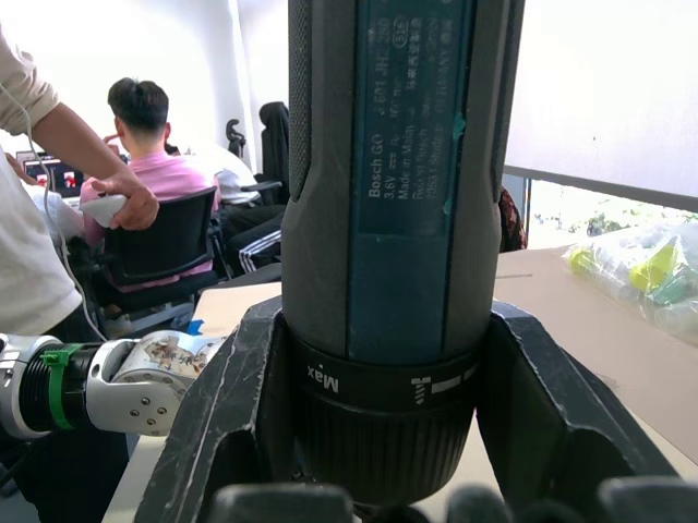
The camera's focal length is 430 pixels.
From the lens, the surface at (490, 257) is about 0.068 metres away.
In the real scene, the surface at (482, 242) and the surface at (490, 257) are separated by 0.004 metres, point to point.
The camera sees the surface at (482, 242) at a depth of 0.066 metres.
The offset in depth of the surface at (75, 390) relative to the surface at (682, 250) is -0.177 metres.
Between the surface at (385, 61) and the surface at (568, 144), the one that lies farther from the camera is the surface at (568, 144).
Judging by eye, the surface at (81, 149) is 0.756 metres from the camera.
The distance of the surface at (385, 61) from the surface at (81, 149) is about 0.863 metres.
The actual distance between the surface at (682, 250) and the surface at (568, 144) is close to 0.668 metres.
